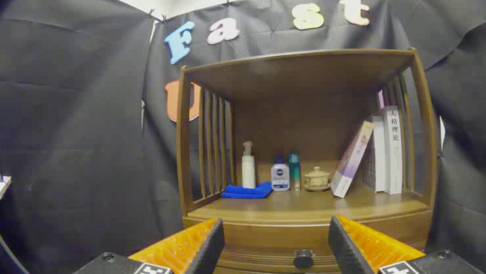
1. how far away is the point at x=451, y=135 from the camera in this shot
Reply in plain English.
Estimated at 25.0 in.
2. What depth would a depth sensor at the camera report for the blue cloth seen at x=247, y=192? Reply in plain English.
24.3 in.
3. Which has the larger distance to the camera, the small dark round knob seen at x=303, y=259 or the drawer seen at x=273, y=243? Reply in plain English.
The drawer, by depth.
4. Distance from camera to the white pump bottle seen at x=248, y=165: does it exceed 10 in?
Yes.
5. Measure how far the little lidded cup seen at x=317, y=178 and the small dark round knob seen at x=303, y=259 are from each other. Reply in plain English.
Roughly 13.7 in in a straight line.
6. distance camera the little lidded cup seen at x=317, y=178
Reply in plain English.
It's about 24.2 in away.
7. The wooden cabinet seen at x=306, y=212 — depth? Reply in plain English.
The wooden cabinet seen at x=306, y=212 sits about 16.7 in away.
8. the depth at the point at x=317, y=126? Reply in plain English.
Depth: 27.8 in.
